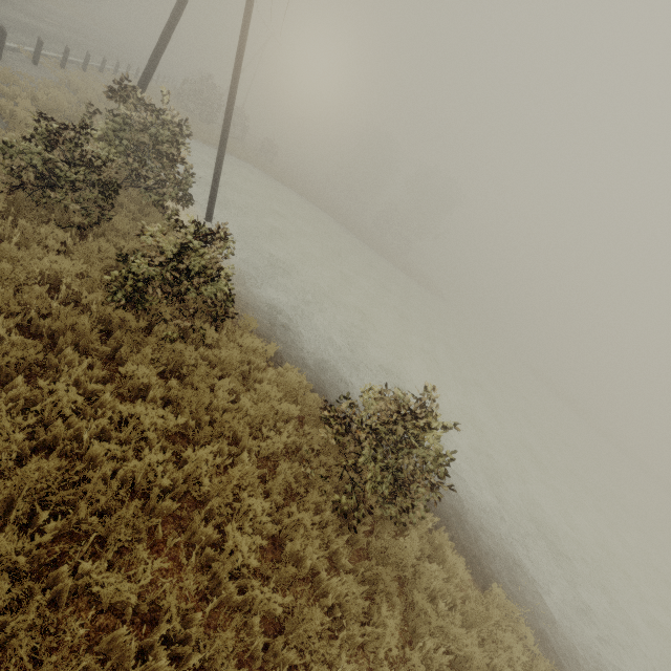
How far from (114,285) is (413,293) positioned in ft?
113

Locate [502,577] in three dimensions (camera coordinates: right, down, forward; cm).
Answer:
(391, 565, 784)

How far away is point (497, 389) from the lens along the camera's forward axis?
88.4 feet

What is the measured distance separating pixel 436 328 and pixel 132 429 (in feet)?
92.4

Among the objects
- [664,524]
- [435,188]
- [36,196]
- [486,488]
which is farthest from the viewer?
[435,188]

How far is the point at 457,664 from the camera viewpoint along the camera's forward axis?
5246mm

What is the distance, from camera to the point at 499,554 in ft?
28.0

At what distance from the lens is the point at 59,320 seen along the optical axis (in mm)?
4969

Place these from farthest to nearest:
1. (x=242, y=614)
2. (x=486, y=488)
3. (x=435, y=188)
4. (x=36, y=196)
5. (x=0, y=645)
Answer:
(x=435, y=188)
(x=486, y=488)
(x=36, y=196)
(x=242, y=614)
(x=0, y=645)

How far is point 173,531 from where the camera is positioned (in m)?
4.22

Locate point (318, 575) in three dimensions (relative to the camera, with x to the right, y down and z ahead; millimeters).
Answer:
(-257, 3559, 4984)

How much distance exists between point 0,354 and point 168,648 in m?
3.80

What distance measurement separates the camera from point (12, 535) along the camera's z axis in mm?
3000

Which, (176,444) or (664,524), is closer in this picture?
(176,444)

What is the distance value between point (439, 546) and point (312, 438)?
10.7ft

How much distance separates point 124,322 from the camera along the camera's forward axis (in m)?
5.86

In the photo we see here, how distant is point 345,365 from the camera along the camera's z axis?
11469 mm

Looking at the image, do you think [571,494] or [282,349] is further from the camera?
[571,494]

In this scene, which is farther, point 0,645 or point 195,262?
point 195,262

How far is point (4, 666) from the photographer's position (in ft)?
8.61

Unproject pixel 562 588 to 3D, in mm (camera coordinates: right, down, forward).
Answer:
(6306, 7034, 9320)

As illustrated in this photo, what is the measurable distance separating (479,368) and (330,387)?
22984mm
